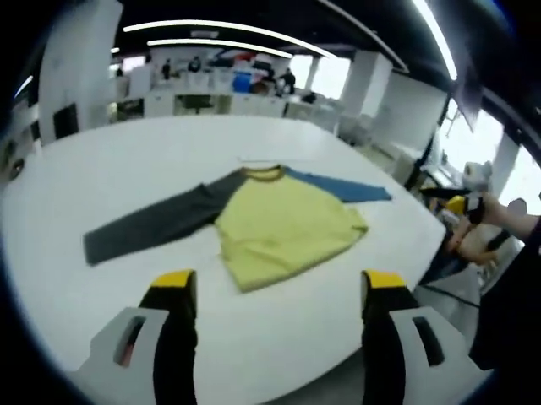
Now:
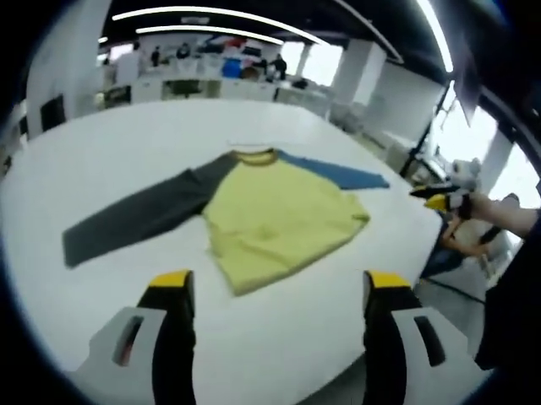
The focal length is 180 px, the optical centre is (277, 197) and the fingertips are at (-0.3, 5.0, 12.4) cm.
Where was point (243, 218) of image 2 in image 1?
[251, 228]
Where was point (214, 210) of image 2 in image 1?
[225, 220]
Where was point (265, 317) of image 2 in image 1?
[267, 313]
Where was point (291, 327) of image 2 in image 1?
[289, 322]
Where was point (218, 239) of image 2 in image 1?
[227, 246]
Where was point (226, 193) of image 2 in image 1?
[236, 206]
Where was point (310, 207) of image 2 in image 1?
[313, 218]
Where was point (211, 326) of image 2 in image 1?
[216, 321]
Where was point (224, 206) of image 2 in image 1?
[234, 217]
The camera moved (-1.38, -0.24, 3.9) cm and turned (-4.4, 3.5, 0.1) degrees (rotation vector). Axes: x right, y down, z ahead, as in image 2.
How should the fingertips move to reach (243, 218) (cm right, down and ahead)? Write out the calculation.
Match in image 1: (251, 228)
Lens distortion: small
Without the rotation = (251, 228) rotated by (4.4, -3.5, -0.1) degrees = (240, 214)
Parallax in y = 214 - 218 = -4 px, too small to triangulate
Depth by eye ≈ 30.7 cm
Right of the camera = (x - centre x) · depth / focal length = (243 - 277) · 30.7 / 180 = -5.8 cm
Down from the camera = (y - centre y) · depth / focal length = (218 - 197) · 30.7 / 180 = 3.6 cm
Offset = (right, down, depth) - fingertips = (-5.8, 3.6, 30.7) - (-0.3, 5.0, 12.4) = (-5.5, -1.4, 18.3) cm
If I closed now, would that point be between the fingertips? no
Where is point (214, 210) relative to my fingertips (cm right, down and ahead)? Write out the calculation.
Match in image 1: (225, 220)
Lens distortion: small
Without the rotation = (225, 220) rotated by (4.4, -3.5, -0.1) degrees = (213, 206)
Parallax in y = 206 - 210 = -4 px, too small to triangulate
Depth by eye ≈ 29.8 cm
Right of the camera ≈ -11.0 cm
Down from the camera ≈ 2.3 cm
Offset = (right, down, depth) - fingertips = (-11.0, 2.3, 29.8) - (-0.3, 5.0, 12.4) = (-10.7, -2.7, 17.4) cm
If I closed now, would that point be between the fingertips? no
